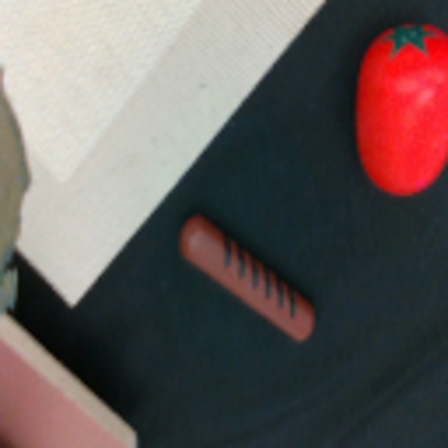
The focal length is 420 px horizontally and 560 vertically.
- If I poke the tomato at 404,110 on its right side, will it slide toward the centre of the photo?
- Yes
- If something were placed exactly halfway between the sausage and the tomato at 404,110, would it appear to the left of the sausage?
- No
